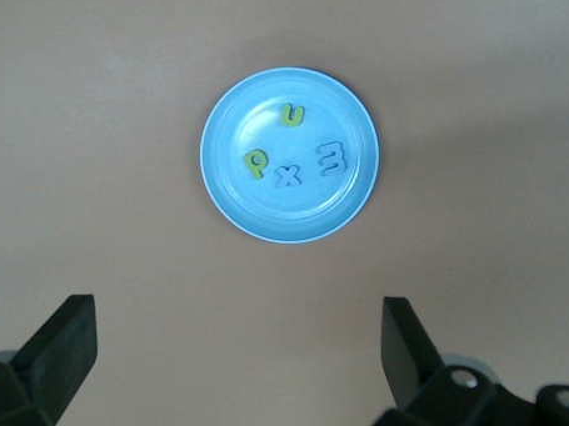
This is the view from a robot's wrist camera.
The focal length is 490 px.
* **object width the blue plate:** 200 mm
